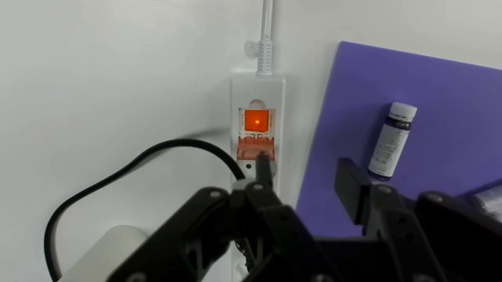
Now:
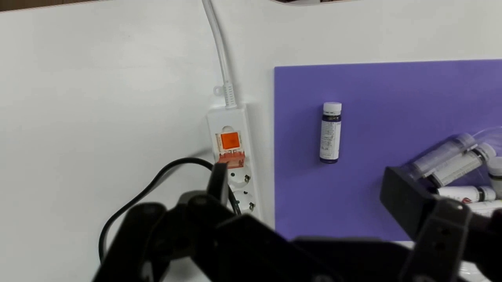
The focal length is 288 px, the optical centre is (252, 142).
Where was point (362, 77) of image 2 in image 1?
[447, 79]
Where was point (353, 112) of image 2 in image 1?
[422, 122]
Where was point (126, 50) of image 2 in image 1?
out of view
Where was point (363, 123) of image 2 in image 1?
[430, 137]
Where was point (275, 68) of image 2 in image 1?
[341, 43]
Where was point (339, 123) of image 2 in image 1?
[407, 133]
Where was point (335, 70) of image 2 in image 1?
[417, 62]
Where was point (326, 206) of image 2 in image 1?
[355, 229]
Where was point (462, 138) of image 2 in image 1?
out of view
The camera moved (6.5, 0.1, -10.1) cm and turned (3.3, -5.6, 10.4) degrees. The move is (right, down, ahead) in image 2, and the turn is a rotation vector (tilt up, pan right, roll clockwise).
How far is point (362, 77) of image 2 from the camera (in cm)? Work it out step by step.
In image 1: (447, 79)
Lens distortion: small
With the camera's turn undone = (447, 79) rotated by (-3.3, 5.6, -10.4) degrees = (473, 54)
Disparity in x = 473 - 362 = 111 px
Pixels from centre = 473 - 252 = 221 px
Depth = (focal length * move right - pixels from centre * move ahead) / disparity = (288 * 6.5 - 221 * (-10.1)) / 111 = (1872 - (-2232.1)) / 111 = 4104.1 / 111 = 37.0 cm
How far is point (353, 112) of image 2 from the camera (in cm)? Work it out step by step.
In image 1: (422, 122)
Lens distortion: small
With the camera's turn undone = (422, 122) rotated by (-3.3, 5.6, -10.4) degrees = (456, 103)
Disparity in x = 456 - 353 = 103 px
Pixels from centre = 456 - 252 = 204 px
Depth = (focal length * move right - pixels from centre * move ahead) / disparity = (288 * 6.5 - 204 * (-10.1)) / 103 = (1872 - (-2060.4)) / 103 = 3932.4 / 103 = 38.2 cm
